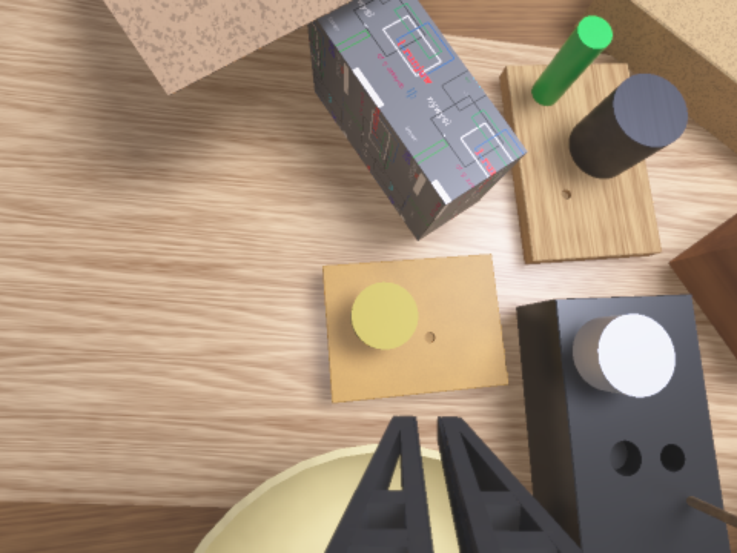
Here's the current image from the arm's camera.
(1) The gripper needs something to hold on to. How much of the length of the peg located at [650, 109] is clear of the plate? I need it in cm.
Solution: 3.8 cm
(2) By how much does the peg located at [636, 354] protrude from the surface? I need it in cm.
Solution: 1.8 cm
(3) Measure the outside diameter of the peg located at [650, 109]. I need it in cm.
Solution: 3.6 cm
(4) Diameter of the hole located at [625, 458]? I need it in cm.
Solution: 1.4 cm
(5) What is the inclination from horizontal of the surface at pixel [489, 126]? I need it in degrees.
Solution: 0°
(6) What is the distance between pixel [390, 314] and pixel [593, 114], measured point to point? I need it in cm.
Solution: 14.2 cm
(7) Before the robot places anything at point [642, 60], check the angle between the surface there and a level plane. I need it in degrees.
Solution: 90°
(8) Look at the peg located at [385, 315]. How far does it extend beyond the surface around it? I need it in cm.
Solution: 1.9 cm
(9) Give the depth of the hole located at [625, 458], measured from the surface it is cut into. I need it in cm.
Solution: 0.9 cm
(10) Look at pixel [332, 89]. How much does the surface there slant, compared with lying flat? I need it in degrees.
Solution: 90°
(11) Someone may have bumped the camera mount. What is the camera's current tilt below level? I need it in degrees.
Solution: 81°
